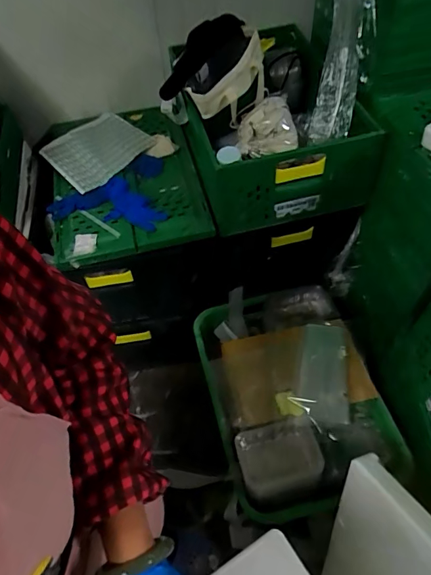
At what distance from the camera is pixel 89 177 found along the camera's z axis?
1.080 metres

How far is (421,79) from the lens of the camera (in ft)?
2.759

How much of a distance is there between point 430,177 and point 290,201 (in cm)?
26.6

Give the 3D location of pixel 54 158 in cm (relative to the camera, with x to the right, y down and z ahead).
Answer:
(-41.5, -33.2, 110.9)

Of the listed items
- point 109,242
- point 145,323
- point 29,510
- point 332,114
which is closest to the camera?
point 29,510

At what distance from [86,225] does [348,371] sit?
2.234 feet

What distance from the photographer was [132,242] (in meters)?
0.956

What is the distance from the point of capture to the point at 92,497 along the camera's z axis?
14.59 inches

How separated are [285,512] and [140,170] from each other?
0.840 meters

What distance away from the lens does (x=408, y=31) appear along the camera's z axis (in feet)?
2.435

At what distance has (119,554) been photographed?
0.364 meters

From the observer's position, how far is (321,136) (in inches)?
35.74

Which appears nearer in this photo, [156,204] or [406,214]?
[406,214]

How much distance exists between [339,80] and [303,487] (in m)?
0.845

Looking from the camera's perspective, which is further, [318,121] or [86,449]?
[318,121]

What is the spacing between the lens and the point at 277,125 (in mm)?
837

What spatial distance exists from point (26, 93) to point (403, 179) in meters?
1.002

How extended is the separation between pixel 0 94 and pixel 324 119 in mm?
884

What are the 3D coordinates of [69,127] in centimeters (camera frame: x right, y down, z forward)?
(-40.1, -43.9, 117.8)

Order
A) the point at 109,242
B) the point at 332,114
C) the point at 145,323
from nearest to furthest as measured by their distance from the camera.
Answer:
the point at 332,114 → the point at 109,242 → the point at 145,323

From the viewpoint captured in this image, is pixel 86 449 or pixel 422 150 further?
pixel 422 150

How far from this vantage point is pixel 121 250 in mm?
957

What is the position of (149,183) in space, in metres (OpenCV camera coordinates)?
(-0.159, -0.251, 1.034)
